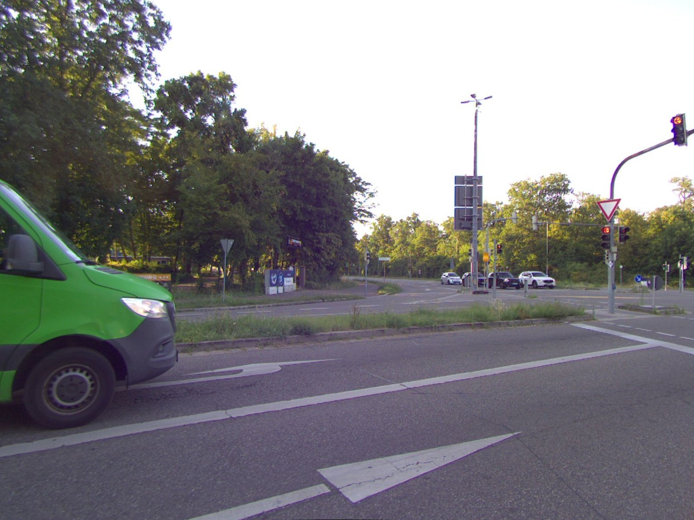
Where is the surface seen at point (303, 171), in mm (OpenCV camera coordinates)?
(-3900, -7545, 38022)

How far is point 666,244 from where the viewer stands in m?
60.2

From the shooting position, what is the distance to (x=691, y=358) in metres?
7.15

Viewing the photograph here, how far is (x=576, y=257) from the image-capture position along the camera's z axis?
69.9m

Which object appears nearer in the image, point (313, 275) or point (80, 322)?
point (80, 322)

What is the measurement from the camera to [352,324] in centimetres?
910

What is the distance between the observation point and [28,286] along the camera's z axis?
3.62 meters

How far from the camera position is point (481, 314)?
1116 cm

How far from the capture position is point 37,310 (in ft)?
11.9

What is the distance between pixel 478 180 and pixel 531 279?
45.8ft

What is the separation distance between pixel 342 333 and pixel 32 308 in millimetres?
5840

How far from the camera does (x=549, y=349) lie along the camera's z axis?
7.63m

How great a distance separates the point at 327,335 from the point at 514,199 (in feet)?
255

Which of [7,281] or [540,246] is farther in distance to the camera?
[540,246]

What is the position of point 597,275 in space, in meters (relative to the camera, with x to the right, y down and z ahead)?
(37.01, 2.19, 63.50)

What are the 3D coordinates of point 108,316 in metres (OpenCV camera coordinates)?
(-2.40, 0.55, 4.26)

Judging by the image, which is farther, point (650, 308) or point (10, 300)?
point (650, 308)

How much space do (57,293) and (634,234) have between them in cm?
7659

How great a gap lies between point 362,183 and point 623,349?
62.8m

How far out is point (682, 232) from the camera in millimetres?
58826

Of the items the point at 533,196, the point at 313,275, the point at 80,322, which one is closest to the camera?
the point at 80,322

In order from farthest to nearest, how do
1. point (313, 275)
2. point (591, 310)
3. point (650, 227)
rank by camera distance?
point (650, 227) → point (313, 275) → point (591, 310)

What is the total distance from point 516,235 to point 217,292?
216 feet
